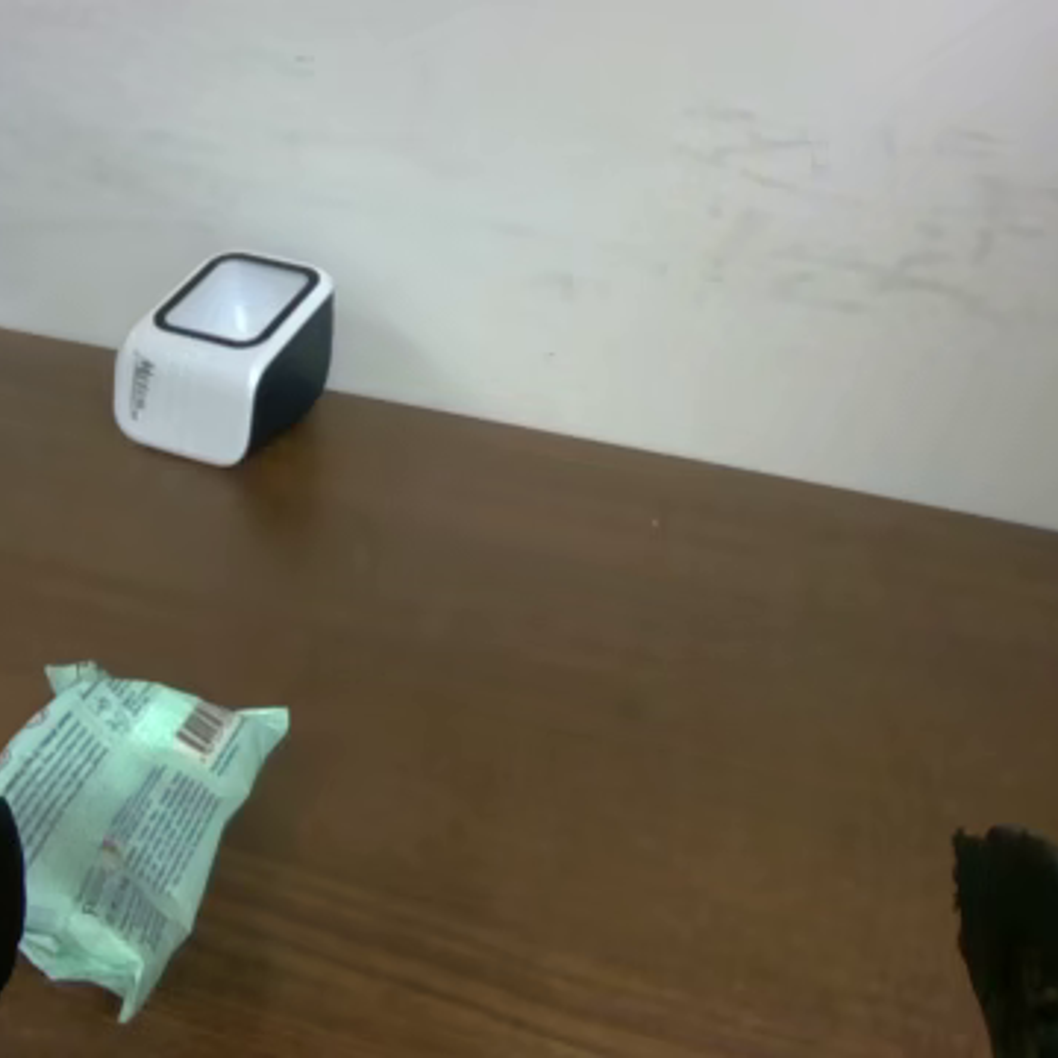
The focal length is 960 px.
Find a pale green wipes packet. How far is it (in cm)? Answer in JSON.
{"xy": [121, 774], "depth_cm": 27.7}
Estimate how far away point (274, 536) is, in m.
0.478
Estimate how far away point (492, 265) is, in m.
0.592
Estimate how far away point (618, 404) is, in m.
0.613
